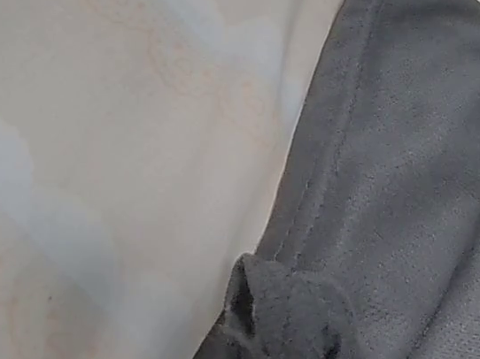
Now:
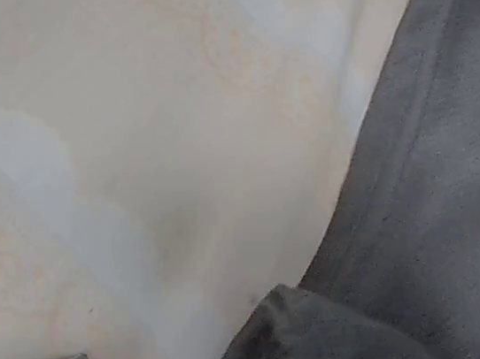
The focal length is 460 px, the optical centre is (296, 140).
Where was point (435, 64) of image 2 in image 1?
[358, 75]
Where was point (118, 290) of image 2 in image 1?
[75, 279]
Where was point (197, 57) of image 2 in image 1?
[146, 66]
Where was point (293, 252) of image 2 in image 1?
[244, 232]
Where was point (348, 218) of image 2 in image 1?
[287, 210]
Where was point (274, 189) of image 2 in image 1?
[219, 184]
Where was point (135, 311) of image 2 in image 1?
[93, 299]
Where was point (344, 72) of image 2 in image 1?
[278, 81]
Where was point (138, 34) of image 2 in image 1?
[91, 43]
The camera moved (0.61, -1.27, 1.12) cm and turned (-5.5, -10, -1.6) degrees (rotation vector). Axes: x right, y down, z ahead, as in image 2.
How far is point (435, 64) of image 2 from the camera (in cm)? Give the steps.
In image 1: (358, 75)
Lens distortion: small
Without the rotation = (358, 75) rotated by (5.5, 10, 1.6) degrees = (447, 28)
Shift in y = 28 - 64 = -36 px
Pixels from centre = 28 - 140 = -112 px
Depth = (focal length · move down - pixels from centre · move ahead) / shift = (460 · (-1.27) - (-112) · 1.12) / (-36) = (-584.2 - (-125.44)) / (-36) = -458.76 / (-36) = 12.7 cm
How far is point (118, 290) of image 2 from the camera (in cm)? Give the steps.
In image 1: (75, 279)
Lens distortion: too large to triangulate
Depth by eye ≈ 9.6 cm
